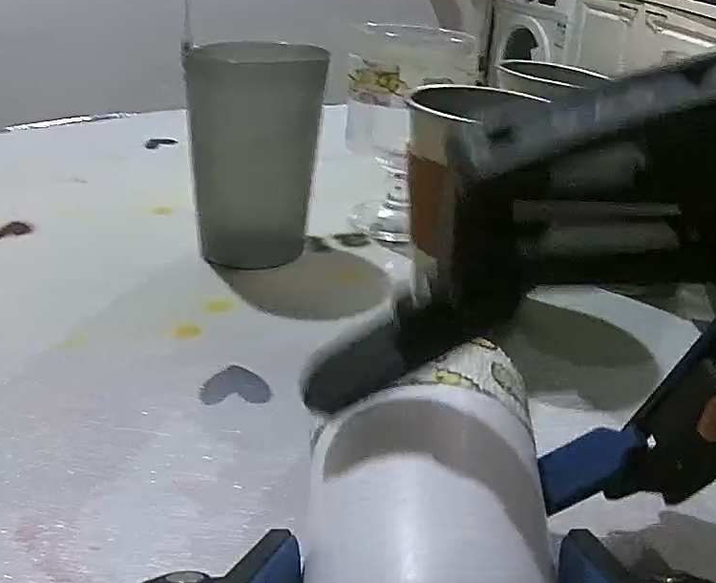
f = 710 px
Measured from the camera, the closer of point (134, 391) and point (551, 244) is point (551, 244).
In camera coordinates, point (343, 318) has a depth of 34.3 centimeters.
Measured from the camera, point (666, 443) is 19.1 centimeters away.
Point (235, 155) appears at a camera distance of 35.3 centimeters.
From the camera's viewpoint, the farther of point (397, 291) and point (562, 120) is point (397, 291).
